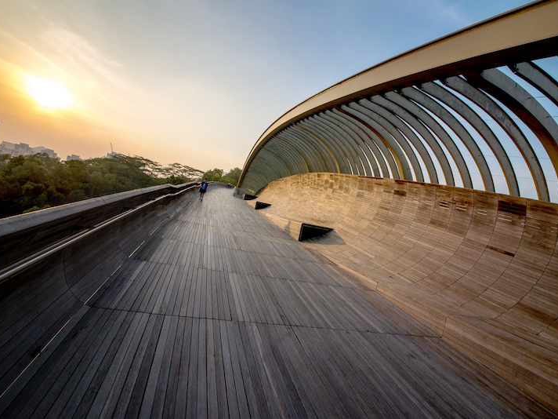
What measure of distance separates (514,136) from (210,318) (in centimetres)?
886

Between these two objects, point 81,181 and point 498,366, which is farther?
point 81,181

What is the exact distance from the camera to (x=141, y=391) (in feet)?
6.65

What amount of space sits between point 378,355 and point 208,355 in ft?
7.89

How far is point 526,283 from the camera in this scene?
15.9 ft

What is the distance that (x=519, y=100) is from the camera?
478cm

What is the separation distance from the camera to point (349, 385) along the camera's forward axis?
250 centimetres

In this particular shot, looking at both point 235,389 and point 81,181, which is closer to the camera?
point 235,389

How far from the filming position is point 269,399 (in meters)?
2.18

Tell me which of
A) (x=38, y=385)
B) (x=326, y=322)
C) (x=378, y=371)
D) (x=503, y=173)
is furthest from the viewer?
(x=503, y=173)

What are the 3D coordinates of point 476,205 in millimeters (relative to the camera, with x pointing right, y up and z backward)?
(6533, 145, -6719)

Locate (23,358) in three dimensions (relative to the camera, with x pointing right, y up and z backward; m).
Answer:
(-2.17, -1.28, -2.01)

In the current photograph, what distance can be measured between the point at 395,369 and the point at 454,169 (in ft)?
28.0

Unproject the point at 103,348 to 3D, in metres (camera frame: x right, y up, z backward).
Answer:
(-1.80, -1.44, -2.38)

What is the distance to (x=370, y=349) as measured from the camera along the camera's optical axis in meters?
3.21

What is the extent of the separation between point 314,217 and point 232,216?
16.9 ft

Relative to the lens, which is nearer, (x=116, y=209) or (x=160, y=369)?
(x=160, y=369)

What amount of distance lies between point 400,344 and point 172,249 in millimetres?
5298

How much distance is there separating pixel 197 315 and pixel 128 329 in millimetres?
808

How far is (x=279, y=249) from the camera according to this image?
26.2ft

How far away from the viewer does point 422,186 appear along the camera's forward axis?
8.60 m

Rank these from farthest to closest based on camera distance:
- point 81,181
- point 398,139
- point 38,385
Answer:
point 81,181 → point 398,139 → point 38,385

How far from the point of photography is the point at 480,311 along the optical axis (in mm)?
4806
